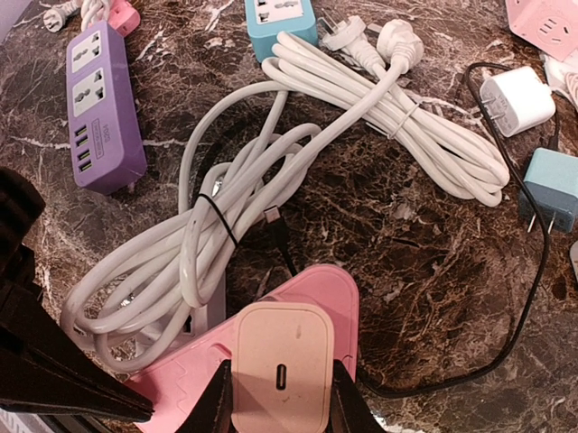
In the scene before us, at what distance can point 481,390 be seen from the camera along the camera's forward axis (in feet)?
0.493

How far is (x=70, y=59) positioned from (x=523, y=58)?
0.398m

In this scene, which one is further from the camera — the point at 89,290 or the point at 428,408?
the point at 428,408

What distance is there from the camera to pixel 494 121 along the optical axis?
0.592ft

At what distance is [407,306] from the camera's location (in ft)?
0.559

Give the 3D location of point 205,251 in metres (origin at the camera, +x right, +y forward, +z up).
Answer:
(-0.036, 0.145, -0.016)

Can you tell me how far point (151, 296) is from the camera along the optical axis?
0.424 ft

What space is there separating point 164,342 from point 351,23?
22.4cm

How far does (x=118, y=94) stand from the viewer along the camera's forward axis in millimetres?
201

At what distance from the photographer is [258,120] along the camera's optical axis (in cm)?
20.9

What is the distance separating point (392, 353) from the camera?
16.7cm

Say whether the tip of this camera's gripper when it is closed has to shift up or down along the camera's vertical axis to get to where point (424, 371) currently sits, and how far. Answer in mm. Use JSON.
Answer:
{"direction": "down", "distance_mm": 43}

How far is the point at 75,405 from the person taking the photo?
0.284ft

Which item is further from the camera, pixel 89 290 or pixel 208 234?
pixel 208 234

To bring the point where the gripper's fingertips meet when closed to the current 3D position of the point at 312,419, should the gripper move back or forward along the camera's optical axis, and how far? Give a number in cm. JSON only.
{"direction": "back", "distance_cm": 2.1}

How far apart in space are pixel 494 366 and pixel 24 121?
497 mm

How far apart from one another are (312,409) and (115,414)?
0.088 m

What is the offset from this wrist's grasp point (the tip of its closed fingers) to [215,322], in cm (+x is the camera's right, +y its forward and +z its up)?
(-3.8, 7.4, -0.8)

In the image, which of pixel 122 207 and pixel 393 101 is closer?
pixel 393 101

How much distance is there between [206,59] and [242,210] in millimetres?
151

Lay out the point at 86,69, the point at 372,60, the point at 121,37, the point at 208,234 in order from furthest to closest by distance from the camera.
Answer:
the point at 121,37
the point at 86,69
the point at 372,60
the point at 208,234

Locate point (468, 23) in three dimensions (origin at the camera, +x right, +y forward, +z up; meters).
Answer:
(0.163, 0.198, 0.169)

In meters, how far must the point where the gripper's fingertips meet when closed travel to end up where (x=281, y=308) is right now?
0.031

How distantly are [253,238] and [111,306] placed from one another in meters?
0.096

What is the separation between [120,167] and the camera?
18.9 cm

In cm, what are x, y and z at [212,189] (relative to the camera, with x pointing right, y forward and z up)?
(-3.8, 16.9, 1.5)

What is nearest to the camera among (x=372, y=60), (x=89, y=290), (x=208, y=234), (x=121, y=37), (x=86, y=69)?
(x=89, y=290)
